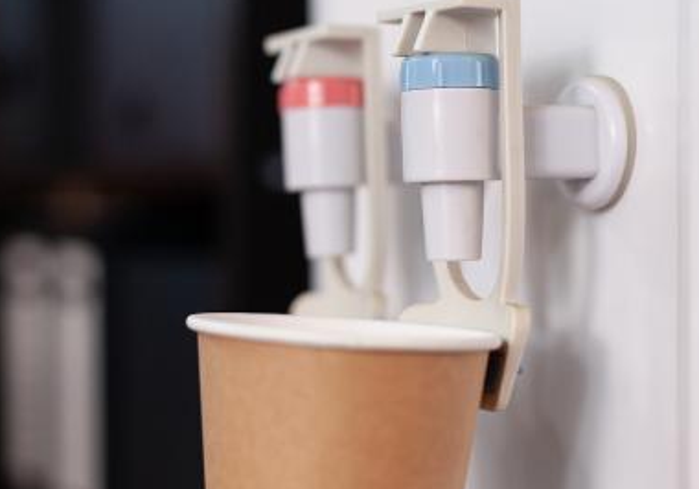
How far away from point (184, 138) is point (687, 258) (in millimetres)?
750

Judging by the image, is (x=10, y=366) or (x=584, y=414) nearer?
(x=584, y=414)

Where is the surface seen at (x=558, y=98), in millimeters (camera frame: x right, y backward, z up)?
(87, -593, 61)

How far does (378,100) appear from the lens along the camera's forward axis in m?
0.63

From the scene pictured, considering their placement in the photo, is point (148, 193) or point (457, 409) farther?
point (148, 193)

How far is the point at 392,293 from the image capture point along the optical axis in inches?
28.0

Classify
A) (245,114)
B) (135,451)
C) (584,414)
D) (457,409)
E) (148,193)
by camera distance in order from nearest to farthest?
1. (457,409)
2. (584,414)
3. (245,114)
4. (135,451)
5. (148,193)

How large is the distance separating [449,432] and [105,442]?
2.90ft

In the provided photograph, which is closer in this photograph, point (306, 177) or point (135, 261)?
point (306, 177)

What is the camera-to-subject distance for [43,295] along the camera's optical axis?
1589 millimetres

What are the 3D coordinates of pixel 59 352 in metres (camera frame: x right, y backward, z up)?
(-0.31, -1.51, -0.11)

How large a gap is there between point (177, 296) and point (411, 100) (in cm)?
69

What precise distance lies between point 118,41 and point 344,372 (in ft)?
3.24

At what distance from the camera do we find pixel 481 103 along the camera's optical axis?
0.52m

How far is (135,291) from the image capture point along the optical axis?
4.13 feet

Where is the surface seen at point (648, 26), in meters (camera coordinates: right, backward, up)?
(0.11, -0.55, 0.08)

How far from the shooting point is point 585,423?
578 mm

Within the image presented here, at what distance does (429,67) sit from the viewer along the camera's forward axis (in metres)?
0.52

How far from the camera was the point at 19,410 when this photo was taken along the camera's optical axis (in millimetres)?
1697

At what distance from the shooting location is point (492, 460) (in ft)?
2.08

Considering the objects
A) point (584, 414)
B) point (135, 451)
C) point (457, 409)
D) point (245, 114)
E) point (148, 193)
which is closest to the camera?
point (457, 409)

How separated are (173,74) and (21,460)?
0.66 meters

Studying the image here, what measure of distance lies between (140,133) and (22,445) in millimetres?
524
